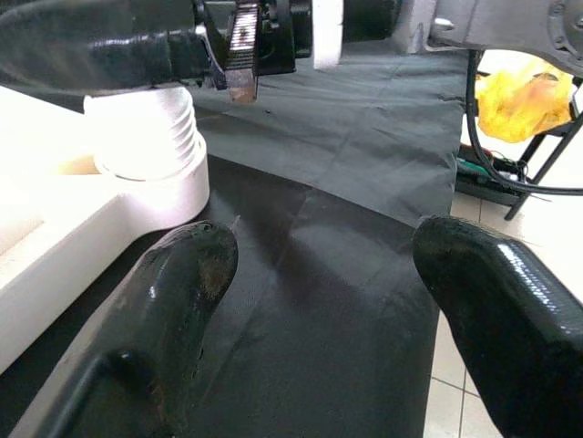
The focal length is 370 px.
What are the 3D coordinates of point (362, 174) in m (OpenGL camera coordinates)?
(0.049, 0.033, -0.266)

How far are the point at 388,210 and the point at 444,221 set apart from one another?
151mm

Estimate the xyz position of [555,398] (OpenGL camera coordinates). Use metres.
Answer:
(0.040, -0.027, -0.057)

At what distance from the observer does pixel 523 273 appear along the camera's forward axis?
2.57 inches

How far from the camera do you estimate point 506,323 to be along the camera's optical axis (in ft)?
0.214

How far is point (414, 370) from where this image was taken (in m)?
0.168

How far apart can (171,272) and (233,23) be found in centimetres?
8.7

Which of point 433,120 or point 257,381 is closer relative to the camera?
point 257,381

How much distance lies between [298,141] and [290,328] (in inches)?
6.46

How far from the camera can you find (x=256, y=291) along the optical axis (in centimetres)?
19.2

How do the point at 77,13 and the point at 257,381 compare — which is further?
the point at 257,381

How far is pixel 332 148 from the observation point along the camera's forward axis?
0.290 m

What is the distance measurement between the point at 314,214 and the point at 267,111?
0.137 meters

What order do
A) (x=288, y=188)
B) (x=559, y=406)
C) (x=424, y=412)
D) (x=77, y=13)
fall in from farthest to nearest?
1. (x=288, y=188)
2. (x=424, y=412)
3. (x=77, y=13)
4. (x=559, y=406)

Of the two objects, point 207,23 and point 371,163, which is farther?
point 371,163

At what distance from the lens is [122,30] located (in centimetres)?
10.8

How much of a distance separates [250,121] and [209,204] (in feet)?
0.350

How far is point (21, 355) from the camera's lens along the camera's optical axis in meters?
0.152

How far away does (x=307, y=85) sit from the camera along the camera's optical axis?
14.69 inches

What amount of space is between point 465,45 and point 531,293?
11.7 cm

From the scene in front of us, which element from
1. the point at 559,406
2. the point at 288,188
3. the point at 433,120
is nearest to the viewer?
the point at 559,406

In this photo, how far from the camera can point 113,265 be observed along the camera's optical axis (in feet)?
0.626

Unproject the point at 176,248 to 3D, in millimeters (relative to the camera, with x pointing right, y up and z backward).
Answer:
(-25, -6, -76)
